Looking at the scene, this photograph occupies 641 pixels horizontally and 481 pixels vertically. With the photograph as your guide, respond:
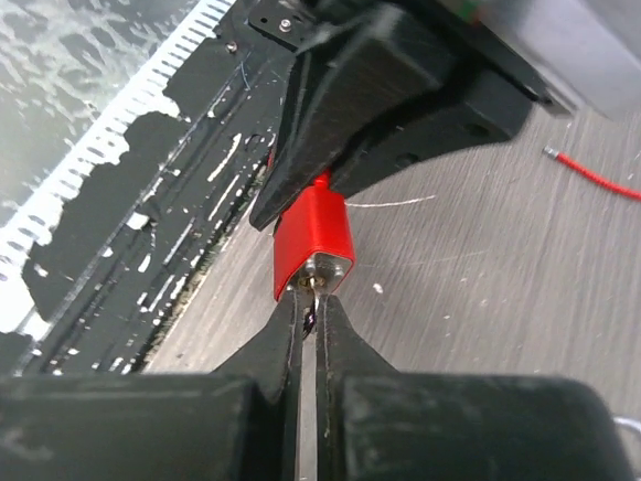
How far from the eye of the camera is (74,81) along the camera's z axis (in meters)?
0.345

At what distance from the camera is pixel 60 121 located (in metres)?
0.330

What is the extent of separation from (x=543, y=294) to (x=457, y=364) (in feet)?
0.320

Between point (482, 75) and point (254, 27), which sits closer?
point (482, 75)

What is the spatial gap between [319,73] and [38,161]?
0.256 meters

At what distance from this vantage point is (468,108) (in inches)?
4.53

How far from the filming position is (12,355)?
0.269 meters

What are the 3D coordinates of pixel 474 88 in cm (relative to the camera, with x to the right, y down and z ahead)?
(4.0, -3.9, 11.3)

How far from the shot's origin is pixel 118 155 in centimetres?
32.9

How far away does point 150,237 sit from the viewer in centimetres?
31.2

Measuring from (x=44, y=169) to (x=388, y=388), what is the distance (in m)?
0.354

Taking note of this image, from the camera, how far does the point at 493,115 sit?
11.6 centimetres

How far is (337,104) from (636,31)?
82 mm

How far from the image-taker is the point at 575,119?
419 millimetres

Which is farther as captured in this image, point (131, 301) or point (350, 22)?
point (131, 301)

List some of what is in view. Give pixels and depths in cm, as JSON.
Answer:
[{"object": "key", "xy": [311, 303], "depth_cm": 14.0}]

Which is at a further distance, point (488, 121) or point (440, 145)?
point (440, 145)

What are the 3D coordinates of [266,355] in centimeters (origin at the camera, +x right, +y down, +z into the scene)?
(-1.1, 2.4, 9.0)
